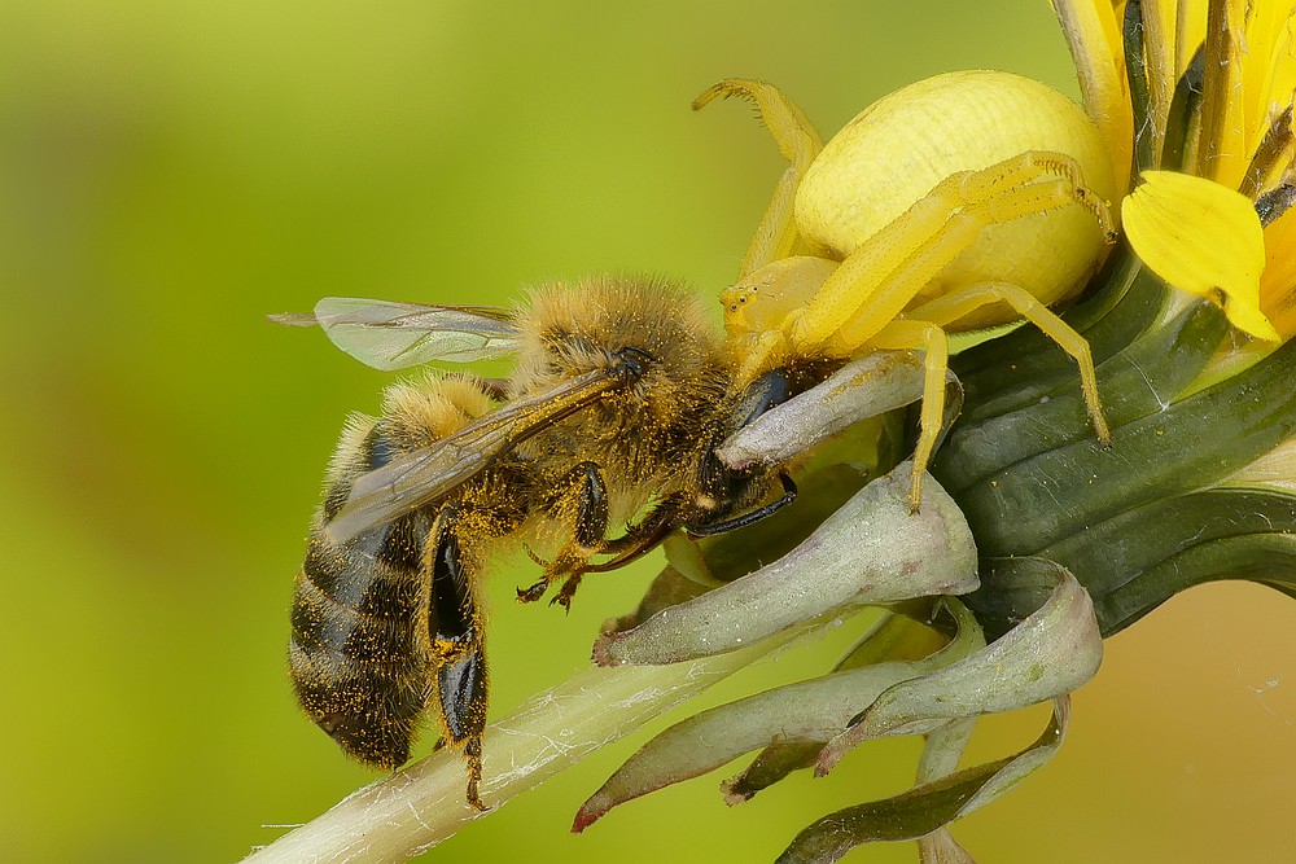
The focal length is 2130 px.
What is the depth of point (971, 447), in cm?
5.3
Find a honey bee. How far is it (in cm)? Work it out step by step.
Position in the image: (506, 487)
Opposite edges: (296, 685), (700, 308)
Apparent span = √((700 - 296)² + (685 - 308)²) = 553 px
Physical span ≈ 1.4 cm
Depth = focal length × physical span / apparent span = 2130 × 1.4 / 553 = 5.4 cm
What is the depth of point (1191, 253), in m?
0.047
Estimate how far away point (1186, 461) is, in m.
0.051
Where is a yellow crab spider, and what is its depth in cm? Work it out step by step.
Position in the image: (923, 227)
Opposite edges: (721, 297), (1110, 172)
Apparent span = √((1110 - 721)² + (297 - 172)²) = 409 px
Physical span ≈ 1.0 cm
Depth = focal length × physical span / apparent span = 2130 × 1.0 / 409 = 5.2 cm
